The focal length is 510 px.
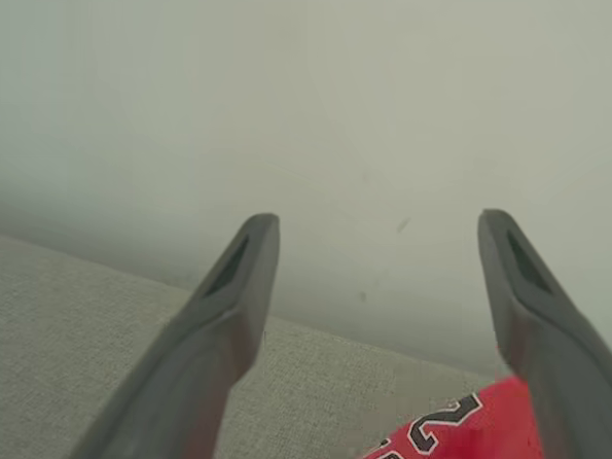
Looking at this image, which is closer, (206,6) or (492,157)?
(492,157)

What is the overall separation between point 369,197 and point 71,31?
0.267 m

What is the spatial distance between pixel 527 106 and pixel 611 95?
50mm

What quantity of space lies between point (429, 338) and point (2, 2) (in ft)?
1.466

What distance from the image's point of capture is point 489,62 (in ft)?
0.970

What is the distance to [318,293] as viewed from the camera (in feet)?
1.518

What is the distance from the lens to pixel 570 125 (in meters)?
0.292

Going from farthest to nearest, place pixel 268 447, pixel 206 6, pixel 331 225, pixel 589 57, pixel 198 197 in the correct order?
1. pixel 198 197
2. pixel 331 225
3. pixel 206 6
4. pixel 589 57
5. pixel 268 447

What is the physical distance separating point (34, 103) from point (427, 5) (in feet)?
1.189

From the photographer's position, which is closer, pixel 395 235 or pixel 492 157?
pixel 492 157

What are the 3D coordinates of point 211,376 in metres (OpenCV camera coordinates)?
(-0.014, 0.022, 0.081)

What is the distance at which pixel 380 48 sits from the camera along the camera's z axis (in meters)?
0.322

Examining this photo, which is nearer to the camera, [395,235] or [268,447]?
[268,447]

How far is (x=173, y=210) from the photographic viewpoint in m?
0.482

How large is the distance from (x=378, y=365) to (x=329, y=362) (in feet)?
0.088

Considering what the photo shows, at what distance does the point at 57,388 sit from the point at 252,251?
0.219 metres

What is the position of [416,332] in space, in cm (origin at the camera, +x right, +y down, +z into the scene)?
(9.8, 9.2, 44.0)

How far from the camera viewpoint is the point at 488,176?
1.096 feet

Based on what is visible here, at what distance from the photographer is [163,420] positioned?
0.070 m

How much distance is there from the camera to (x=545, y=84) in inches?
11.31

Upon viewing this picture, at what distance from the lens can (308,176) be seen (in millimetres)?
400

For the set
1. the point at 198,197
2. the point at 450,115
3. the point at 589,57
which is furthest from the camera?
the point at 198,197

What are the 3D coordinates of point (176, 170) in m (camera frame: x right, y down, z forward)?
(-0.107, -0.051, 0.455)
